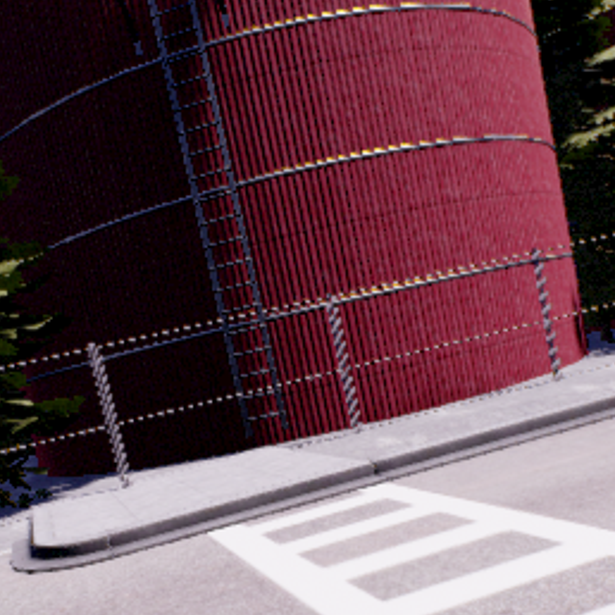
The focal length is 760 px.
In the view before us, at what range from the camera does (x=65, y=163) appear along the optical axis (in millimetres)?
19326

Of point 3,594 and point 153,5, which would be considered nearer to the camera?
point 3,594

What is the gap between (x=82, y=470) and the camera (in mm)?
20192

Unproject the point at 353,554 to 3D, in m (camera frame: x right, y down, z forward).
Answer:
(0.50, 2.67, 7.98)

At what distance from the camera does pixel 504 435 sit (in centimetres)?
1279

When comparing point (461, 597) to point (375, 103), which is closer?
point (461, 597)

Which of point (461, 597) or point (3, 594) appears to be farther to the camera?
point (3, 594)

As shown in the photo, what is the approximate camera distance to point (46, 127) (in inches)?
768

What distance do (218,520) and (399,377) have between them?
8532 millimetres

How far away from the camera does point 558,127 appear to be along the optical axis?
90.1 ft

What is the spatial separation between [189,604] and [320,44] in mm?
14470

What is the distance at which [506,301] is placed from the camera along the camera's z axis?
20.1 metres

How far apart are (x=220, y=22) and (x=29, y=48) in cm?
493

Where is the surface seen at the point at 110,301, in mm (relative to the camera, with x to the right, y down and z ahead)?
(-4956, -86, 18990)

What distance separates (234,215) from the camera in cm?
1789

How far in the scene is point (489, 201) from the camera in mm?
20299

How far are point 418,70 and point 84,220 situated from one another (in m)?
8.66

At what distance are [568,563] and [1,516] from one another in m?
13.0

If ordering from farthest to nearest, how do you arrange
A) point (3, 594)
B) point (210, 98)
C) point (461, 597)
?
point (210, 98) → point (3, 594) → point (461, 597)

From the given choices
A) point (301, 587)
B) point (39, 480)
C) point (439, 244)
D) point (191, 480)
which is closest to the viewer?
point (301, 587)

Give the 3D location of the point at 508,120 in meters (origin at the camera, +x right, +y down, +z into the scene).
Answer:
(4.95, -4.48, 21.34)

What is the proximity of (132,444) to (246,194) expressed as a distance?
677cm

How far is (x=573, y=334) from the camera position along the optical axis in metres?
22.5
